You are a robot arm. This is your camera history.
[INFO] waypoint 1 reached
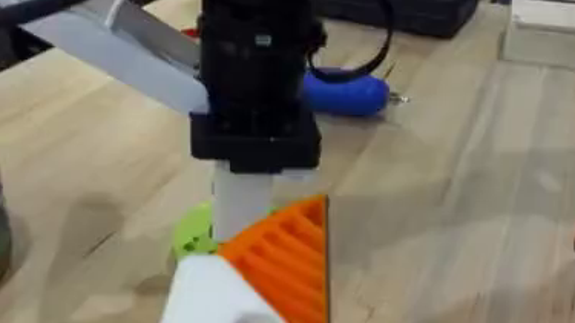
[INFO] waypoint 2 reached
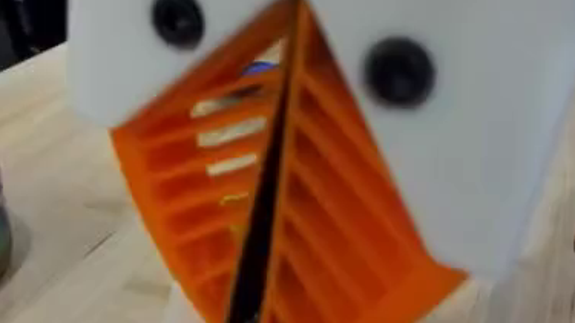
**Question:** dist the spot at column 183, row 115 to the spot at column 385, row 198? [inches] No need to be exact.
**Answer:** 2 in

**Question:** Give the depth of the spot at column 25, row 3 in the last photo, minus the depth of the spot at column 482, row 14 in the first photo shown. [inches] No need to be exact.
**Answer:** 59 in

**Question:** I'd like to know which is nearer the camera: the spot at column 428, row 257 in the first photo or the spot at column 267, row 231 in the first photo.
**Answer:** the spot at column 267, row 231 in the first photo

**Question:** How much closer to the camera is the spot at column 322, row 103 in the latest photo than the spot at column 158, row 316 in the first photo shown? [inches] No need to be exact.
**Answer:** 10 in

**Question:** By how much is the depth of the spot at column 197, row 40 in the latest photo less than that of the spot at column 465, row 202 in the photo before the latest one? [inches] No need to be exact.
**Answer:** 14 in

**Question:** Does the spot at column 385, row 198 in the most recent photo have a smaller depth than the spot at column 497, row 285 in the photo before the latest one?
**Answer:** yes

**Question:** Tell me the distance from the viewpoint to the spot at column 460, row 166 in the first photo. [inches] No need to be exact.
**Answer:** 20 in

